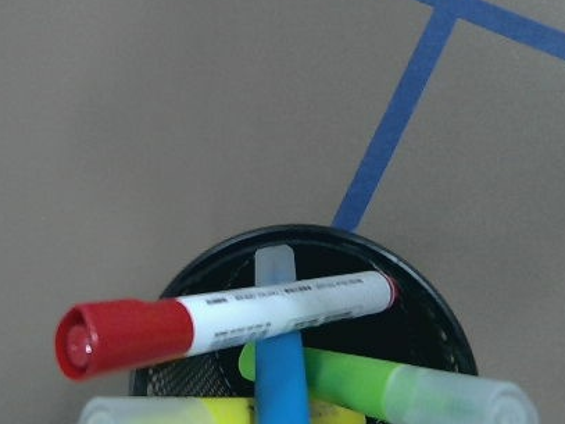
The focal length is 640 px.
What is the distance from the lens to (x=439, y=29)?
0.261m

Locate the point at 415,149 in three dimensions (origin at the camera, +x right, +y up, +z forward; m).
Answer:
(0.053, 0.025, 0.261)

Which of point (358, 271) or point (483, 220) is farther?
point (483, 220)

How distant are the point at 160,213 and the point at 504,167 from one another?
14.0 centimetres

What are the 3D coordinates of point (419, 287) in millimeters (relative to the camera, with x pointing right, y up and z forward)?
(37, -20, 181)

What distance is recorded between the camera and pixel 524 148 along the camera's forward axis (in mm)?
258

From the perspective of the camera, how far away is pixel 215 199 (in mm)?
267

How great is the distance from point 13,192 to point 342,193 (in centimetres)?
14.3

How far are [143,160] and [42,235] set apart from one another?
0.055 m

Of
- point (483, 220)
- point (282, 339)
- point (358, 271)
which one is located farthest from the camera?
point (483, 220)

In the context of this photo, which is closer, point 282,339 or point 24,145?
point 282,339

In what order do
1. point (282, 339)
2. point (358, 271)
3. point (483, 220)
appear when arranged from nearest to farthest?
point (282, 339) → point (358, 271) → point (483, 220)

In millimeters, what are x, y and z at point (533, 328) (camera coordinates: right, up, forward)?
(96, -44, 257)

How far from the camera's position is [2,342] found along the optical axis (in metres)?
0.272

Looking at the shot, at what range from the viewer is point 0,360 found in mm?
272

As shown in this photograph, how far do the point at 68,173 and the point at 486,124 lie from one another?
0.174 meters

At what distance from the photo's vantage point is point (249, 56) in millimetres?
266

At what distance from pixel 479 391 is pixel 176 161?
6.71 inches

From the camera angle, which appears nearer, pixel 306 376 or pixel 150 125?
pixel 306 376

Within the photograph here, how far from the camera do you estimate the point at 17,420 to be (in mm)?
272

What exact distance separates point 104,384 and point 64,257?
2.21 inches

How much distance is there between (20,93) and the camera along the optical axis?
27.3cm

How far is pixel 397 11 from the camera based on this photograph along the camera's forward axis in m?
0.262
